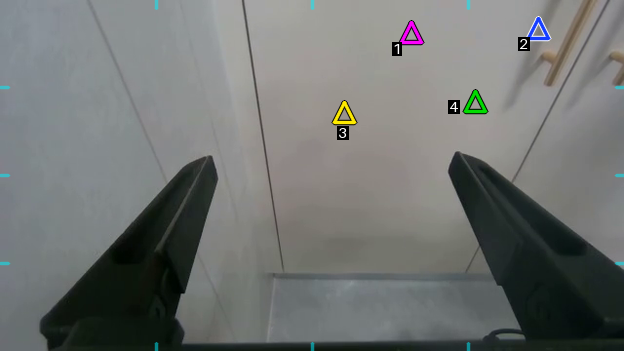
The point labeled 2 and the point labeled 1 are 6.3 inches apart.
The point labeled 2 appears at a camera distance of 15.8 inches.
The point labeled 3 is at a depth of 19.1 inches.
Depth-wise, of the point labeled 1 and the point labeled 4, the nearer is the point labeled 1.
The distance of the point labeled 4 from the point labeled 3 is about 7.6 inches.
